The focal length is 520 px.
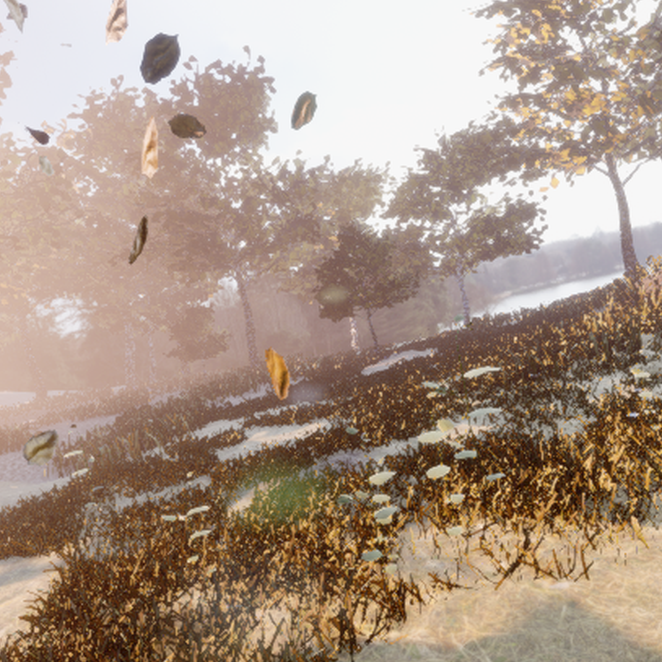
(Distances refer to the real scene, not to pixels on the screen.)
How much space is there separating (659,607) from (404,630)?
251 cm

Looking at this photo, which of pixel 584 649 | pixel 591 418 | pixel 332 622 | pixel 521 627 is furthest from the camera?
pixel 591 418

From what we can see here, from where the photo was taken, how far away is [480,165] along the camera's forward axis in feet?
170

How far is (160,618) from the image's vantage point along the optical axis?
6.04 meters

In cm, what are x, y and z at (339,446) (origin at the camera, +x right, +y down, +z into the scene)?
(20, 305, 1371)

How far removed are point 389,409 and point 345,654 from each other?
10.4 meters

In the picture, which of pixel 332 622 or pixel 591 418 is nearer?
pixel 332 622

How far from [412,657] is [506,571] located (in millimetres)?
1454

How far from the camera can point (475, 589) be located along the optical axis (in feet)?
18.4

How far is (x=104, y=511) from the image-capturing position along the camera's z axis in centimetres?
1282

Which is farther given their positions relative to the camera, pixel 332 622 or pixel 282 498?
pixel 282 498

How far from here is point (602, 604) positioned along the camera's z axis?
17.4 ft

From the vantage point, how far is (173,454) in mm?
17364

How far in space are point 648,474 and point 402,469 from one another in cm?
437

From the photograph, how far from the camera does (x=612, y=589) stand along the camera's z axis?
5.49m

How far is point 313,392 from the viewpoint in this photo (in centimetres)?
2375

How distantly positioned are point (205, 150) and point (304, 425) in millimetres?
32723

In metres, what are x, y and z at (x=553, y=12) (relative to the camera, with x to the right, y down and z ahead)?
(18.42, -26.40, 43.85)

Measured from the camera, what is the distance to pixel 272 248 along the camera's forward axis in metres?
44.6

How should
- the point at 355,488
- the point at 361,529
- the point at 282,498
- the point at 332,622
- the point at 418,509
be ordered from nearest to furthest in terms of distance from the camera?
the point at 332,622 → the point at 361,529 → the point at 418,509 → the point at 355,488 → the point at 282,498

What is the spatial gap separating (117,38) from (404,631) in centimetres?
590

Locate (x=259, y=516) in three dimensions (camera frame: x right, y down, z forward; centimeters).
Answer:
(-125, 322, 896)

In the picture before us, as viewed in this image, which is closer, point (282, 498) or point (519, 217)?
point (282, 498)
